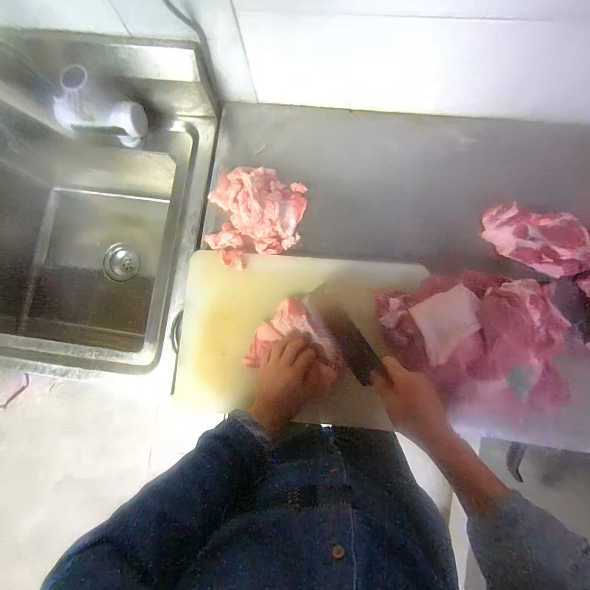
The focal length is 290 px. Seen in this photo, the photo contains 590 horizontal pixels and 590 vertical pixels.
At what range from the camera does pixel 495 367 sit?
43.7 cm

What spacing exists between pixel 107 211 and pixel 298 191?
0.684 m

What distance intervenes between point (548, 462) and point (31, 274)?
1.397 m

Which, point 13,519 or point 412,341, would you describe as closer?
point 412,341

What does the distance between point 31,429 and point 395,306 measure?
167.1cm

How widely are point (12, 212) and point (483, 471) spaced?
1141 mm

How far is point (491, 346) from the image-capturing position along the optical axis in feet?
1.350

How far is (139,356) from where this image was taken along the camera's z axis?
22.42 inches

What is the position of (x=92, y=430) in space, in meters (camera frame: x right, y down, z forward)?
(-0.960, 0.642, 1.394)

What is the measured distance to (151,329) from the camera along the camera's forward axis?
565mm

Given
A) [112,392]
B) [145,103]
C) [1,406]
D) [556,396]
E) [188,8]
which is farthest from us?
[112,392]

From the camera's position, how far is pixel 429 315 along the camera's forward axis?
450 mm

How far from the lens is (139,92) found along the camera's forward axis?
1.927ft

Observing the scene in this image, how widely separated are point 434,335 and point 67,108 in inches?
28.74

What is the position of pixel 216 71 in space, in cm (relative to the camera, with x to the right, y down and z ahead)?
(-14.1, -40.2, 52.7)

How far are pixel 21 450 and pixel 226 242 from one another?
1532 mm

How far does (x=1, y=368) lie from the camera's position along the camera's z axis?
1.054m

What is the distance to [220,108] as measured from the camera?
0.594 meters

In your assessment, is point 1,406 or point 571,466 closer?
point 571,466

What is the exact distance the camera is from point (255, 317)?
0.542 metres

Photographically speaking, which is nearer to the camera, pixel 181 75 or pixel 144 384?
pixel 181 75

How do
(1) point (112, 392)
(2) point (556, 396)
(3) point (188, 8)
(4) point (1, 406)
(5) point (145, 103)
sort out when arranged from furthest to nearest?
1. (1) point (112, 392)
2. (4) point (1, 406)
3. (5) point (145, 103)
4. (2) point (556, 396)
5. (3) point (188, 8)

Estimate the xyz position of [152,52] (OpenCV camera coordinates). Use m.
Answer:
(-0.241, -0.410, 0.496)
